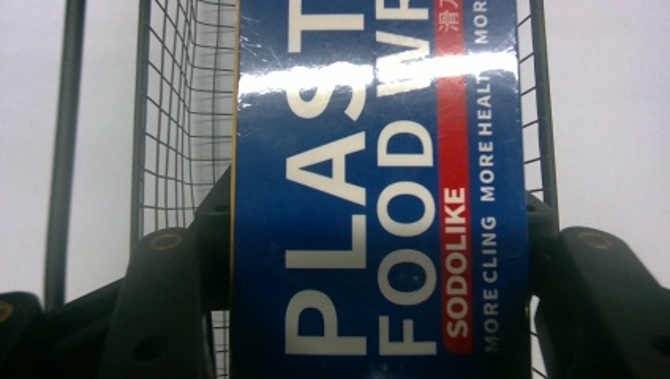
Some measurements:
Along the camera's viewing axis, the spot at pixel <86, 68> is 193 millimeters out.
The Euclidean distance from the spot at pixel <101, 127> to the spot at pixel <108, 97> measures 18 millimeters.
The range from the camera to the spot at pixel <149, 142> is 192 millimeters.
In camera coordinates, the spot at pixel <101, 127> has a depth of 191 millimeters.
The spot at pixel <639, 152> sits 211 millimeters from the camera.
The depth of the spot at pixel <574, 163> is 207 millimeters.
